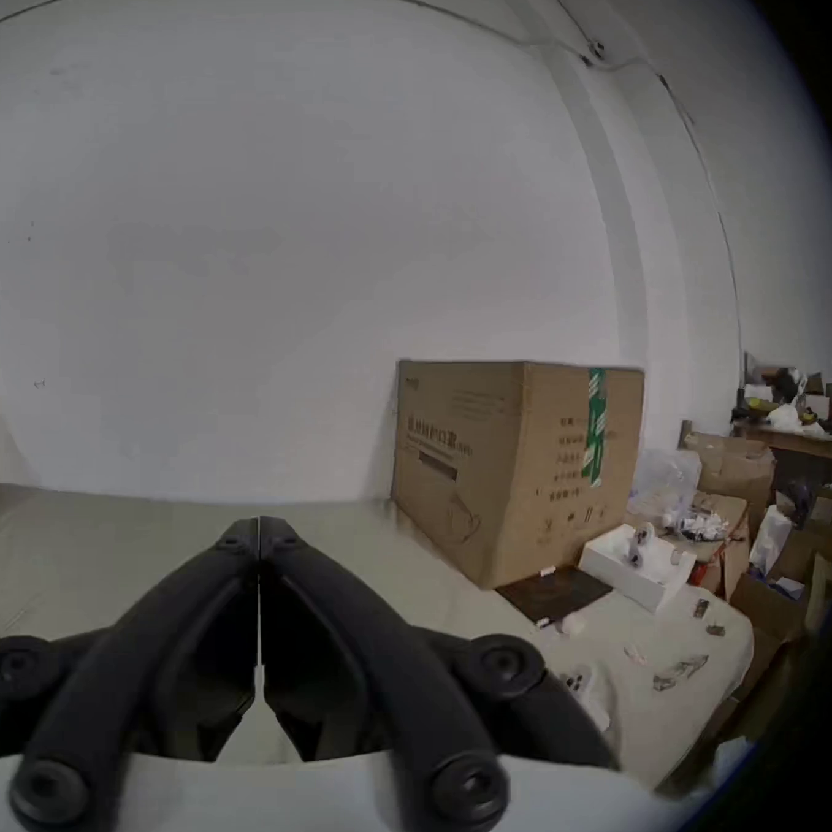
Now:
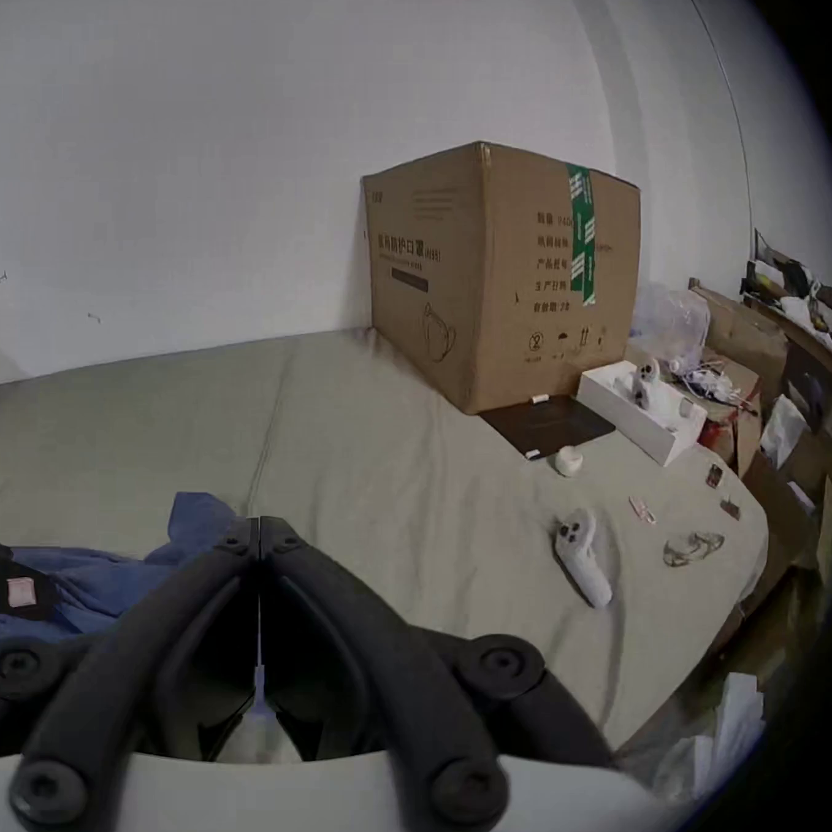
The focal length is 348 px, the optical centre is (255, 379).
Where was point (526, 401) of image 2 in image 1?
[535, 575]
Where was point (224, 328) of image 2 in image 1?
[251, 486]
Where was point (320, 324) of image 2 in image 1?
[344, 494]
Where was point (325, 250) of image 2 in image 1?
[357, 425]
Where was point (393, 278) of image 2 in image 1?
[420, 460]
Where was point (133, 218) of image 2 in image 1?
[184, 365]
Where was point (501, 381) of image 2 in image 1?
[516, 561]
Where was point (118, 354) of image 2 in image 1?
[141, 491]
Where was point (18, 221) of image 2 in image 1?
[69, 332]
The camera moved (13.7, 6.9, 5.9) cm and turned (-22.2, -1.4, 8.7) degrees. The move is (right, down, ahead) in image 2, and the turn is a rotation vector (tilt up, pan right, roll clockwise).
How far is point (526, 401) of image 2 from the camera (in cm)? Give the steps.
In image 1: (535, 575)
Lens distortion: too large to triangulate
Depth by eye ≈ 57.9 cm
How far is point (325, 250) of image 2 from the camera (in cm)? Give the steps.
In image 1: (357, 425)
Lens distortion: small
Without the rotation = (357, 425) rotated by (22.2, 1.4, -8.7) degrees = (365, 271)
Parallax in x = 365 − 325 = 40 px
Pixels from centre = 365 − 255 = 110 px
Depth = (focal length × move right − pixels from centre × move ahead) ÷ parallax = (348 × 13.7 − 110 × 5.9) ÷ 40 = (4767.6 − 649) ÷ 40 = 4118.6 ÷ 40 = 103.0 cm
